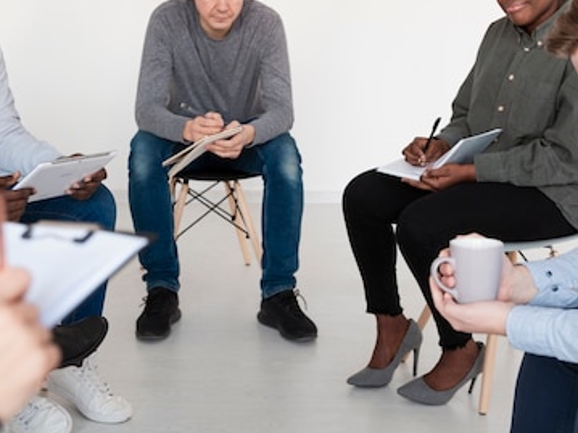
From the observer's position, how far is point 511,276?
1.62 metres

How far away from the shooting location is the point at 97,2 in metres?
4.56

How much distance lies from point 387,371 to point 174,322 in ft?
2.48

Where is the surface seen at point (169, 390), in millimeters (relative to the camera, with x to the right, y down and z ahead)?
(-297, 433, 2555)

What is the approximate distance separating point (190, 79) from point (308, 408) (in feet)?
4.04

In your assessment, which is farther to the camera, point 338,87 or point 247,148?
point 338,87

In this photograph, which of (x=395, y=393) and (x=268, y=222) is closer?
(x=395, y=393)

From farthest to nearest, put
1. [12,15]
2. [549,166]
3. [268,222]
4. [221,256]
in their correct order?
[12,15] > [221,256] > [268,222] > [549,166]

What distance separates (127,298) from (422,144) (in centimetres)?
116

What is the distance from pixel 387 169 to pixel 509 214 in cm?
36

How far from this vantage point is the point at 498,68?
2.58 metres

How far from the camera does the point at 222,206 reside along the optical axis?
4710mm

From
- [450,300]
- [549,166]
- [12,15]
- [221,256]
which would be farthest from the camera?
[12,15]

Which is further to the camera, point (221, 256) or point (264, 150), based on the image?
point (221, 256)

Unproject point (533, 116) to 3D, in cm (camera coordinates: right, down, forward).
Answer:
(60, -25, 247)

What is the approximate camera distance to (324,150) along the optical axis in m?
4.82

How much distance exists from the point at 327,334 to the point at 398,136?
203 centimetres

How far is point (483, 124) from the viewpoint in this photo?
264cm

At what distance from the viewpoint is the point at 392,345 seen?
2.61 m

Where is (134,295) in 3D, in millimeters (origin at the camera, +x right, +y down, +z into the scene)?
(-502, 256, 3321)

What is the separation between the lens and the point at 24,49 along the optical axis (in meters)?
4.58

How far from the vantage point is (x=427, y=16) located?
470 cm

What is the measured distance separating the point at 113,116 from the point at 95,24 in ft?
1.39
